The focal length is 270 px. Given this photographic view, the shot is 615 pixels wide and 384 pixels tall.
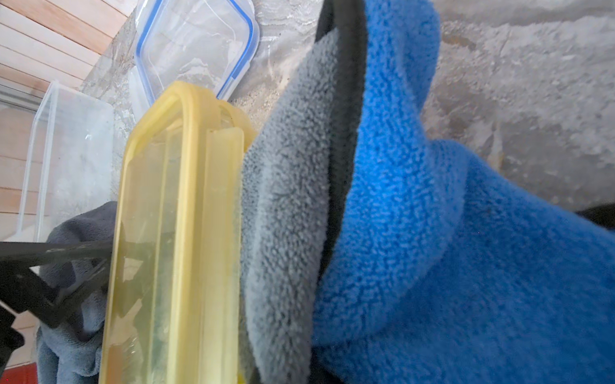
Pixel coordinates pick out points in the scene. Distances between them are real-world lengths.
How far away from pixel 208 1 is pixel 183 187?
272 millimetres

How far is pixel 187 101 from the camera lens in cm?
11.9

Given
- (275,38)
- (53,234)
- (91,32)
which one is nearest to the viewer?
(275,38)

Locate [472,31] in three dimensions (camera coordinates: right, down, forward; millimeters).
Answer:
(78, -71, 135)

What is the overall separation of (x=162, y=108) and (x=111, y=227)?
0.570ft

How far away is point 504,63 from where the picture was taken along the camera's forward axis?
0.412 feet

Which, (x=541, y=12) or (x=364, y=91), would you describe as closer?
(x=364, y=91)

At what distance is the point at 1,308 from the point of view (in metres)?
0.16

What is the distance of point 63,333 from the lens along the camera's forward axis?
0.691 ft

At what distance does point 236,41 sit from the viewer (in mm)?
247

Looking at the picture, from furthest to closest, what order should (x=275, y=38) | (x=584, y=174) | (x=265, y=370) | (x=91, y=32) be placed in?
(x=91, y=32), (x=275, y=38), (x=584, y=174), (x=265, y=370)

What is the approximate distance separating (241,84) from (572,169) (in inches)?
8.56

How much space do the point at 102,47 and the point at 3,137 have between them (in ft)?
1.13

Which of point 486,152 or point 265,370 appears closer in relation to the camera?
point 265,370

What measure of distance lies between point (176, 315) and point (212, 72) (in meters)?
0.23

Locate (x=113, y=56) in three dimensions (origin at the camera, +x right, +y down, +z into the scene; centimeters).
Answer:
(-36.3, -23.5, 47.9)

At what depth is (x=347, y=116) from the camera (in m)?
0.07

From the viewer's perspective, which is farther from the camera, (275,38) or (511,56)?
(275,38)

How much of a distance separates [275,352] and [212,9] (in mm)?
321

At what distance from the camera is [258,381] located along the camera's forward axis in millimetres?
66

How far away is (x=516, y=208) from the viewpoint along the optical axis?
0.10m

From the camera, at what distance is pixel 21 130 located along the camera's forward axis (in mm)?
625

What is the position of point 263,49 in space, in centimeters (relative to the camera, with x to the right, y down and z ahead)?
(-3.7, -11.1, 22.4)
